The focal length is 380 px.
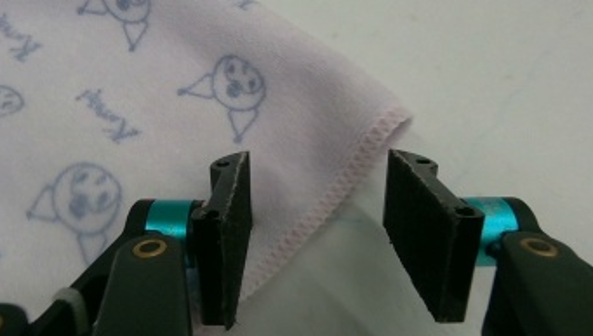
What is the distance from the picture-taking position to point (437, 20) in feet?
0.466

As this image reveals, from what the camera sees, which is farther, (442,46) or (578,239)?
(442,46)

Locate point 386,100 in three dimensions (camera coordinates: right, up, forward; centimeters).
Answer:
(2.4, 1.8, 10.2)

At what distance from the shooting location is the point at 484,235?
75 mm

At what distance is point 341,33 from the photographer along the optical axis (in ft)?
0.457

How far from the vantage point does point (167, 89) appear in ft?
0.401

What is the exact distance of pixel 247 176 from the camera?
0.316 feet

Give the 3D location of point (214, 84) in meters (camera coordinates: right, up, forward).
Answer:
(-0.027, 0.027, 0.121)

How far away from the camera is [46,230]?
0.098m

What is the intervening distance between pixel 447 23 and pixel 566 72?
4.3 cm

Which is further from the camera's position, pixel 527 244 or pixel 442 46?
pixel 442 46

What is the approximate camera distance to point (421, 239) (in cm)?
8.0

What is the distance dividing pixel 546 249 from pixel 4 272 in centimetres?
12.3

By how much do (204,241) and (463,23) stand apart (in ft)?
0.412

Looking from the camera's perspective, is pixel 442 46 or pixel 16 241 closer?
pixel 16 241

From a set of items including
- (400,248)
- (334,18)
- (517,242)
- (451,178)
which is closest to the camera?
(517,242)

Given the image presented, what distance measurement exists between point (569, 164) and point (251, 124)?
0.099 meters

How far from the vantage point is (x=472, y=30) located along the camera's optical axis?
0.140 meters

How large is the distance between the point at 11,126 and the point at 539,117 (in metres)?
0.168

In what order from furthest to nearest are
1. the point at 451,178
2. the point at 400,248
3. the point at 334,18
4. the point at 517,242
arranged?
the point at 334,18
the point at 451,178
the point at 400,248
the point at 517,242

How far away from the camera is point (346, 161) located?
0.334 ft

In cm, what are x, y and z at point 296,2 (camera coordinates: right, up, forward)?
(0.0, 6.4, 14.5)
